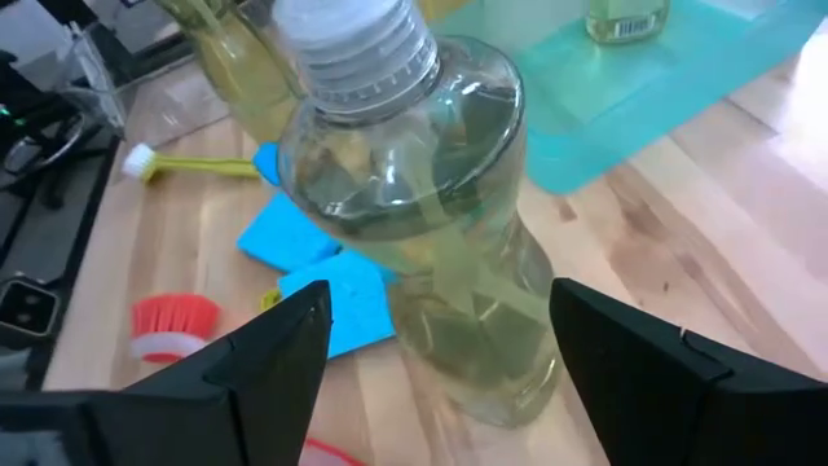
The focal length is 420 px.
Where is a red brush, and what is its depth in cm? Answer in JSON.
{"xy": [176, 316], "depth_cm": 30.9}
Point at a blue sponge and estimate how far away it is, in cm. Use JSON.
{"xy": [364, 328], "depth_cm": 27.5}
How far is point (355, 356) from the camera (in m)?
0.279
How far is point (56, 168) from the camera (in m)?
2.252
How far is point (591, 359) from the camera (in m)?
0.089
